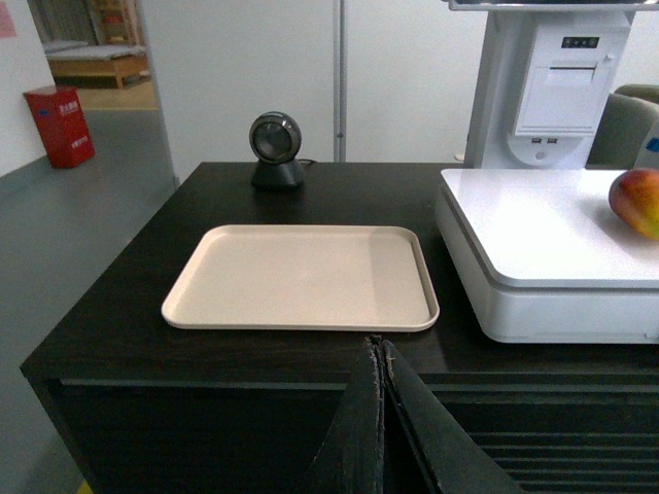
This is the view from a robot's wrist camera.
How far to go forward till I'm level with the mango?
32.1 centimeters
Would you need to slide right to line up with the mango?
yep
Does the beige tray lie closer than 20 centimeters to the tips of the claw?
nope
